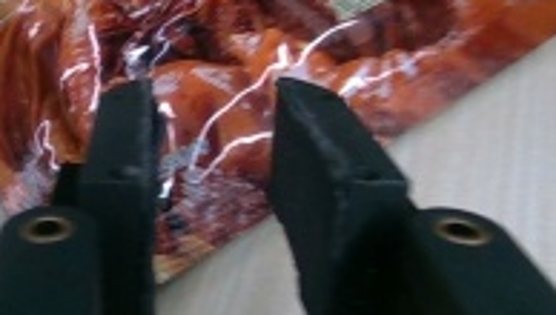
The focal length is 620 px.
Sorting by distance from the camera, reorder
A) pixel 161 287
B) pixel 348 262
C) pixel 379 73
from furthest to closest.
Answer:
pixel 379 73 → pixel 161 287 → pixel 348 262

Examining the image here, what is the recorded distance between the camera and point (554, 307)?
67mm

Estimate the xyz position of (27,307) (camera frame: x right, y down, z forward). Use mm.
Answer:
(-23, 14, 57)

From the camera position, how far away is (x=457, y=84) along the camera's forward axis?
17.2 centimetres

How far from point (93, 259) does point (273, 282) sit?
8.7 centimetres

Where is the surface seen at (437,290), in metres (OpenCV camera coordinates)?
(0.016, 0.013, 0.070)

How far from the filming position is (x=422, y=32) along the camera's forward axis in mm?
175

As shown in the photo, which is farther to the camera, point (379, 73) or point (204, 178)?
point (379, 73)

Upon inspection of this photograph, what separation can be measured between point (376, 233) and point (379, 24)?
0.335 ft

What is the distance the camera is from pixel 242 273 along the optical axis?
0.146m

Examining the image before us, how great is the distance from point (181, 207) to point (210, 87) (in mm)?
31

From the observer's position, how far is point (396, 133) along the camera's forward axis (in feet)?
0.535

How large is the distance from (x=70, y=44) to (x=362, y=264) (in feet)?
0.330

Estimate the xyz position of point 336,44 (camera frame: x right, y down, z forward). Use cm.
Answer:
(1.5, -3.0, 16.5)

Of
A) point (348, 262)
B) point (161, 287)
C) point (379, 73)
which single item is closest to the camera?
point (348, 262)

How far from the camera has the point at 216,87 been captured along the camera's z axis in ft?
0.501

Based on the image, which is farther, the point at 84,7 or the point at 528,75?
the point at 528,75

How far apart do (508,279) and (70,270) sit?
4.5 centimetres

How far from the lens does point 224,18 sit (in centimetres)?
16.0

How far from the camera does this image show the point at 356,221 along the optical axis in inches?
3.14

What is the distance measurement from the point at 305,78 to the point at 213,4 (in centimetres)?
3.1

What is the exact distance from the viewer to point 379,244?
82mm
